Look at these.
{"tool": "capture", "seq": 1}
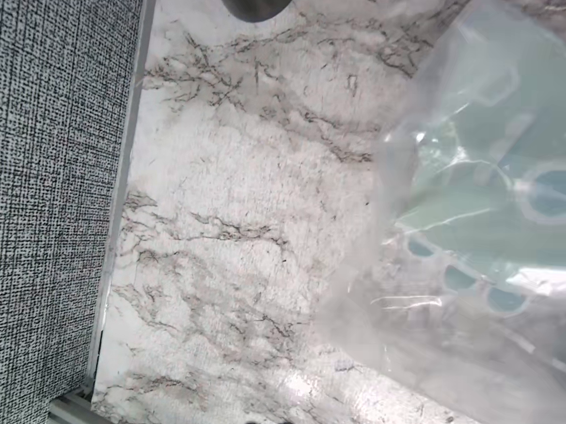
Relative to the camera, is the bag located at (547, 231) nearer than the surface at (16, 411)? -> yes
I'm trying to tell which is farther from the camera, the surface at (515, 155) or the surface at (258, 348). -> surface at (258, 348)
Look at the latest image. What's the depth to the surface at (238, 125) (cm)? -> 30.1
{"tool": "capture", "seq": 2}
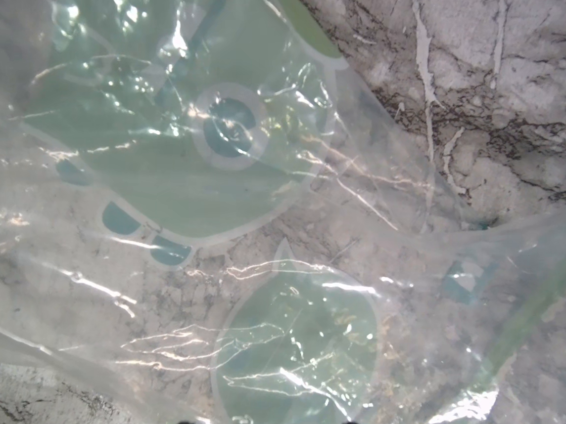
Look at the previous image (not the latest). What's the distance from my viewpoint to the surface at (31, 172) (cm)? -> 31.8
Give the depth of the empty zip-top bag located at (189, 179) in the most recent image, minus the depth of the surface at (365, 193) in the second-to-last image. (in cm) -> -8.3
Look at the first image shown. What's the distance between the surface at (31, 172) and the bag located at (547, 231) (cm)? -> 43.7
